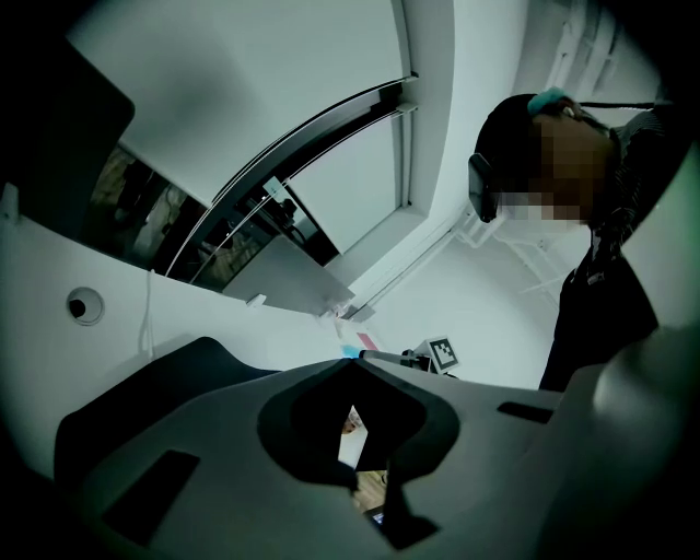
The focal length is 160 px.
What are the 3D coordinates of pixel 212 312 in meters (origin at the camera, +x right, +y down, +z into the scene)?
(-0.365, 0.083, 0.353)

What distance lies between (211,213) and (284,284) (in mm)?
352

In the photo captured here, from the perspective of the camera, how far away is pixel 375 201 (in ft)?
3.652

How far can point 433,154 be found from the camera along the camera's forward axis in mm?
835

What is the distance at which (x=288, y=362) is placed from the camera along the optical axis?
0.493 m

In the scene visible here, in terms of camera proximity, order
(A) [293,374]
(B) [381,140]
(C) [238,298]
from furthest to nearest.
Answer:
(B) [381,140] > (C) [238,298] > (A) [293,374]

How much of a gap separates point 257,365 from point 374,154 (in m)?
1.106

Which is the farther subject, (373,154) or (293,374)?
(373,154)

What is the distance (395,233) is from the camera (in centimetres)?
135.8

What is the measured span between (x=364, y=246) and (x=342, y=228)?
0.311 meters

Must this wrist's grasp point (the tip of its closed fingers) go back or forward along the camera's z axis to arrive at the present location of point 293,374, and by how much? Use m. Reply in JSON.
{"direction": "back", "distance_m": 0.032}

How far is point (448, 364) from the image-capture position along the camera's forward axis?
0.817 ft

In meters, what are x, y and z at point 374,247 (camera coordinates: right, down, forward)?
(0.187, -0.276, 1.348)

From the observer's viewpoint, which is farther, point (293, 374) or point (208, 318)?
point (208, 318)

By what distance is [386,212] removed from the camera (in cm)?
130.8

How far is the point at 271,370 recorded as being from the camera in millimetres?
400

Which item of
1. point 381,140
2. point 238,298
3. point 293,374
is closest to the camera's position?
point 293,374

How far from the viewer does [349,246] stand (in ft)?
4.325

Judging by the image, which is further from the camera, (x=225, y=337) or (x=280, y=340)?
(x=280, y=340)

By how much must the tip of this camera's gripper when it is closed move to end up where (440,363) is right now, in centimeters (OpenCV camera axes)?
(14.2, 8.8, 13.5)

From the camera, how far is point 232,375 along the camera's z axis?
28.3 centimetres

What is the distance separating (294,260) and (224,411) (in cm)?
52.3

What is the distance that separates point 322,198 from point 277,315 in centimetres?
62.5

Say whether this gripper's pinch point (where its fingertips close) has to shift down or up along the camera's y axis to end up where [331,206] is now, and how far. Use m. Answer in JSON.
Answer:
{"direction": "up", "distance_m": 0.485}

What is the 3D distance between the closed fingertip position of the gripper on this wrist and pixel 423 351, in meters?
0.217

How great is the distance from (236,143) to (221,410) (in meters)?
0.580

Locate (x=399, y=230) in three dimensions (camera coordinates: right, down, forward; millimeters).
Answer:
(411, -437, 1360)
